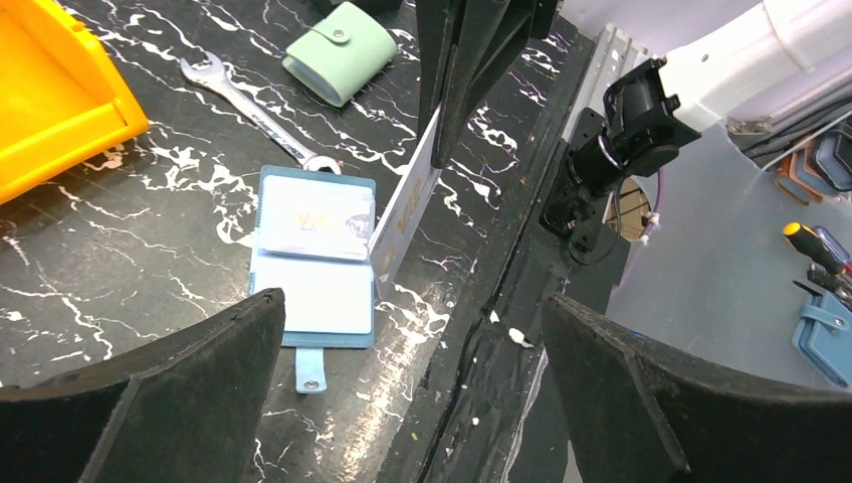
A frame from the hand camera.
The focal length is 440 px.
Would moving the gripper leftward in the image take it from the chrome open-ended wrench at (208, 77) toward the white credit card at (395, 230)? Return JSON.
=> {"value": "no"}
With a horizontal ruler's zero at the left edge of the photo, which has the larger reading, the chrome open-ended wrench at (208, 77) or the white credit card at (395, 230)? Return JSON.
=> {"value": "the white credit card"}
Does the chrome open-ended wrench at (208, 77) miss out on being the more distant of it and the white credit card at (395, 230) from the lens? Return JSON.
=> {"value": "no"}
